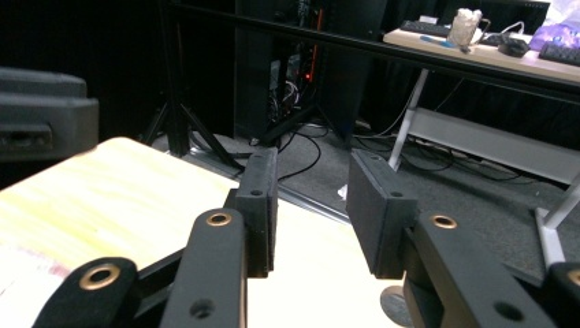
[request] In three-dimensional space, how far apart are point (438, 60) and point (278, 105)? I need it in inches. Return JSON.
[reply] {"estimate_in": 41.0}
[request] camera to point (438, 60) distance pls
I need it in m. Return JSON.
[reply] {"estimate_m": 0.818}
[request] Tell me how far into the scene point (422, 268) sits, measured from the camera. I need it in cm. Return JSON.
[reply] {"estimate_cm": 6.8}
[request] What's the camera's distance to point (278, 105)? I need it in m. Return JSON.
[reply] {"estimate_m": 1.743}
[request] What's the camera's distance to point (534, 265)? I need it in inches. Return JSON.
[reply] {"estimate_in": 46.5}
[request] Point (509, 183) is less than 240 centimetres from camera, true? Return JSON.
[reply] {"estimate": true}
